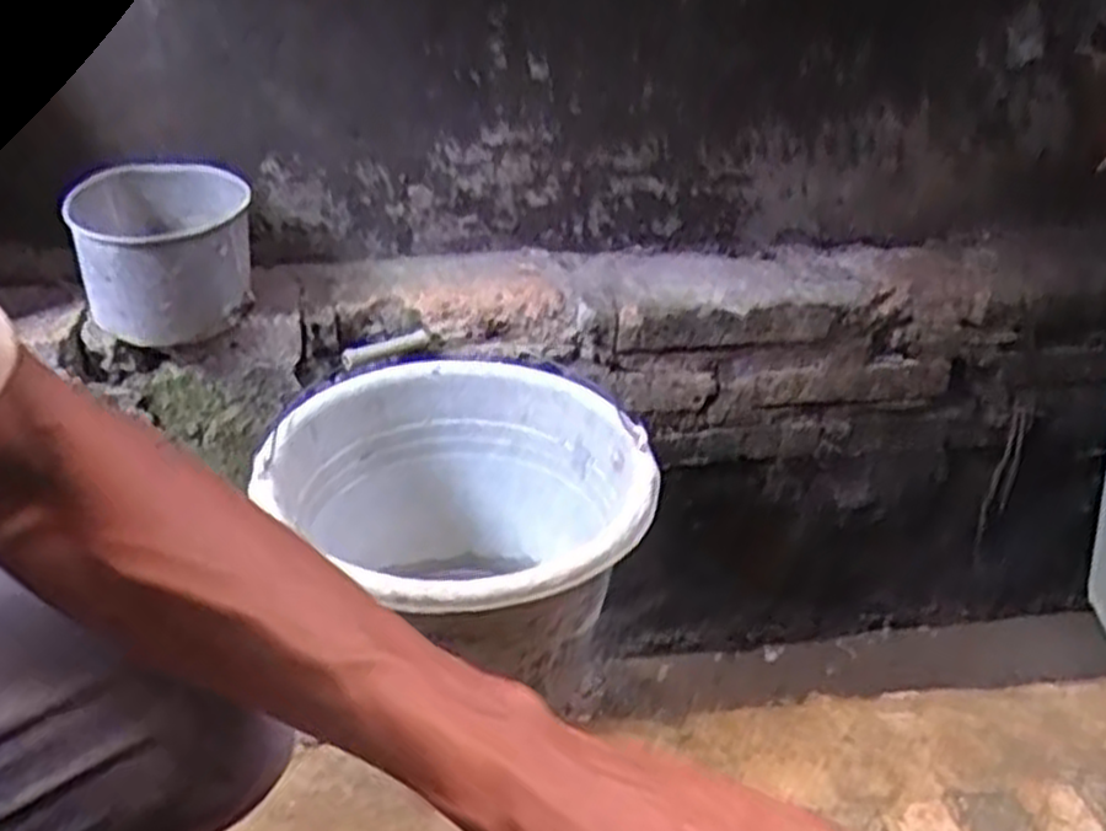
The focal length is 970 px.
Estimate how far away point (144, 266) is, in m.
0.699
